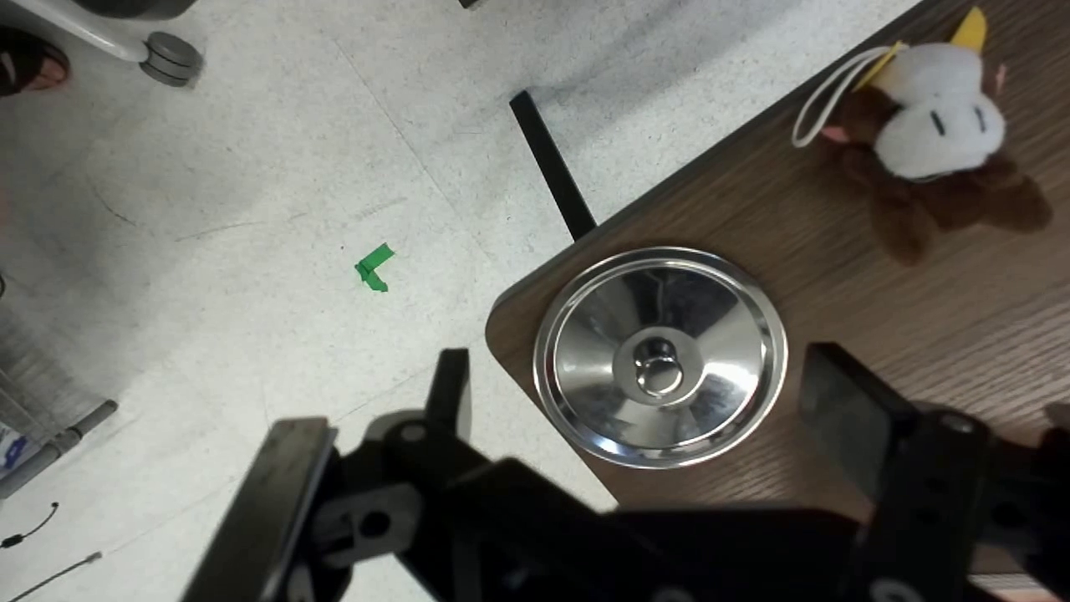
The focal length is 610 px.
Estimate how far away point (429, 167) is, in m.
0.96
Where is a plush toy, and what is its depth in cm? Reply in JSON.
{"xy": [919, 132], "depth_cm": 16.8}
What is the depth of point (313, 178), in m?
0.99
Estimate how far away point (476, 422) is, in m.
1.17
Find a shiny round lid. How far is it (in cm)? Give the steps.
Pixel: (663, 341)
Edges: (534, 357), (787, 357)
Size in pixels = 787 - 534 = 253 px
Physical size ≈ 9.9 cm
Depth = focal length · physical size / size in pixels = 610 · 9.9 / 253 = 23.9 cm
